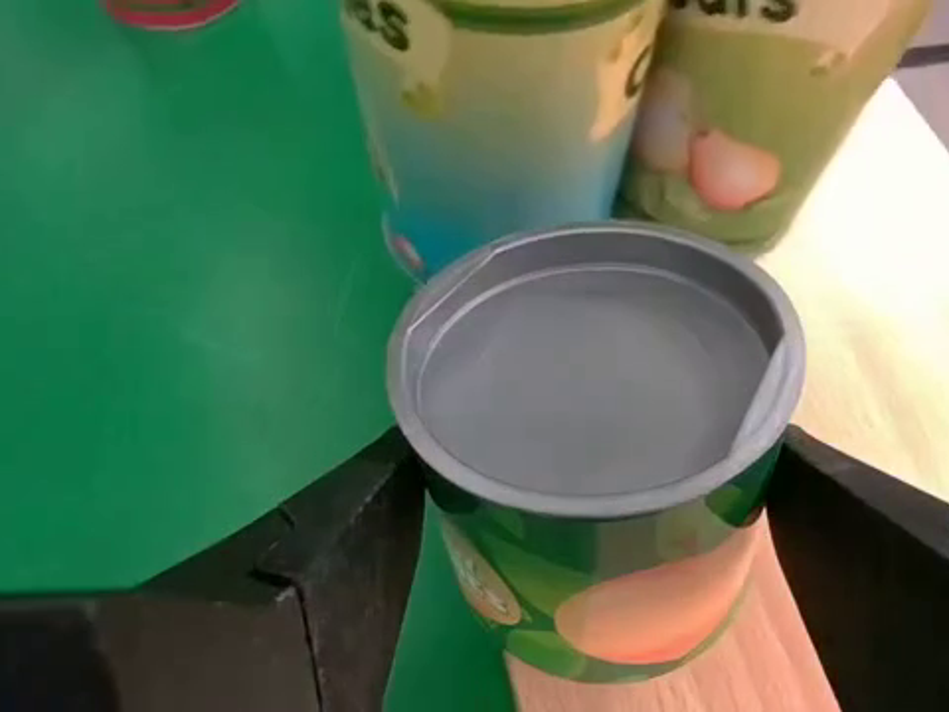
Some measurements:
Q: In the gripper frame, how far must I translate up or down so I'm aligned with the held can at x=594, y=465?
A: 0.6 centimeters up.
Q: What lateral offset do the fingertips have to make up to be aligned with the held can at x=594, y=465?
A: For the held can at x=594, y=465: 0.4 centimeters left.
Q: Depth to the held can at x=594, y=465, please.
A: It's roughly 9.8 centimeters from the lens.
